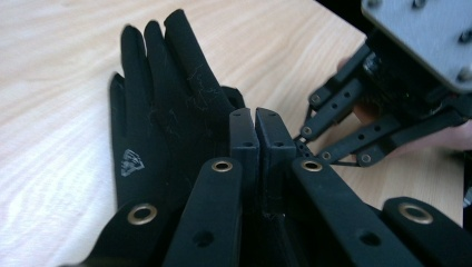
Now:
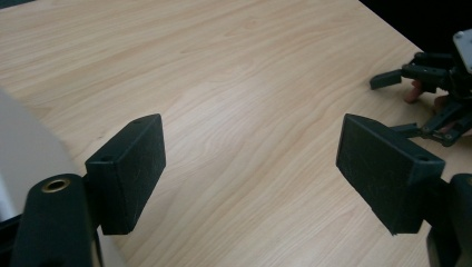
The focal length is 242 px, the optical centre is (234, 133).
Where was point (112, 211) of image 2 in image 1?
on the gripper
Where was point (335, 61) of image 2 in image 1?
[245, 35]
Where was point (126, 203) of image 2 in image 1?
on the gripper
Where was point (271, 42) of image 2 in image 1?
[148, 15]
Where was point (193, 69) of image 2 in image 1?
out of view
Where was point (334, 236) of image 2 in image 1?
out of view
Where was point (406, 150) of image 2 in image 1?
on the gripper
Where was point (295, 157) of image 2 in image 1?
hidden
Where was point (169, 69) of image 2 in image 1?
out of view
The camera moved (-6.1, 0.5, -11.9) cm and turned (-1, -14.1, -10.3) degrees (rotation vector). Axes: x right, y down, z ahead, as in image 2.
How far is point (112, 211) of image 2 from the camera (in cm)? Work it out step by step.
Match in image 1: it moves with the camera, so can't triangulate
Estimated depth ~ 7.5 cm
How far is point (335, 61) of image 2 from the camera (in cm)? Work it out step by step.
Match in image 1: (245, 35)
Lens distortion: small
With the camera's turn undone = (245, 35) rotated by (1, 14.1, 10.3) degrees = (326, 34)
Shift in y = 34 - 61 = -27 px
Pixels from centre = 34 - 133 = -99 px
Depth = (focal length * move down - pixels from centre * move ahead) / shift = (242 * 0.5 - (-99) * (-11.9)) / (-27) = (121 - 1178.1) / (-27) = -1057.1 / (-27) = 39.2 cm
